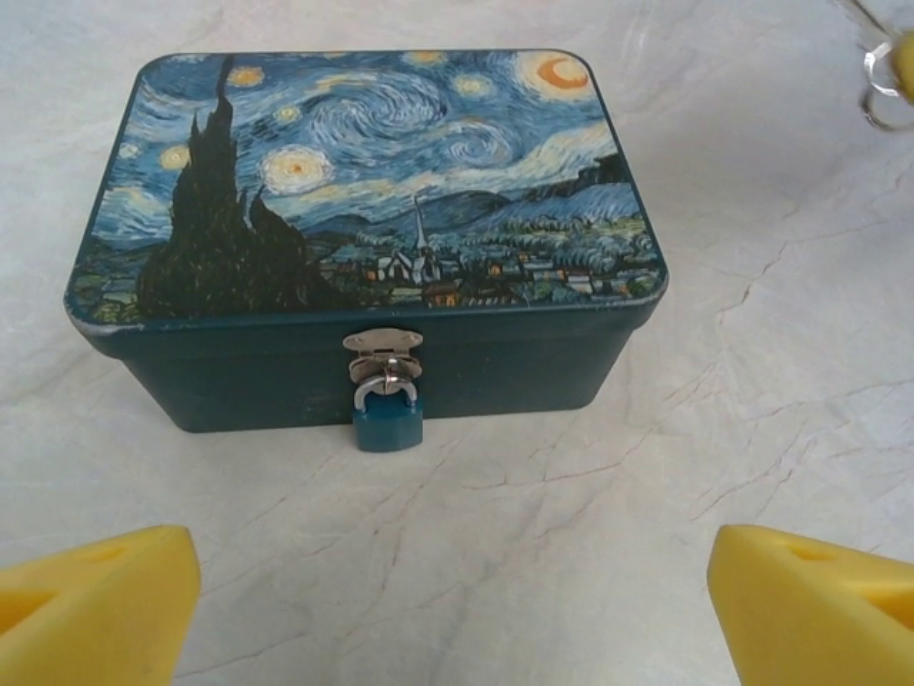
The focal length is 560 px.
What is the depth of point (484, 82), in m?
0.214
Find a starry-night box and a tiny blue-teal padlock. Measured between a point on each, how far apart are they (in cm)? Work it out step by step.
Starry-night box: pixel (373, 187), depth ≈ 18.0 cm
Tiny blue-teal padlock: pixel (387, 420), depth ≈ 19.3 cm
Difference in the image plane ≈ 7.7 cm
Depth difference = 19.3 - 18.0 = 1.3 cm
Total distance = √(difference in the image plane² + depth difference²) = √(7.7² + 1.3²) = 7.8 cm
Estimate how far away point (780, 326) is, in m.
0.253
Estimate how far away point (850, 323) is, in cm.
25.5
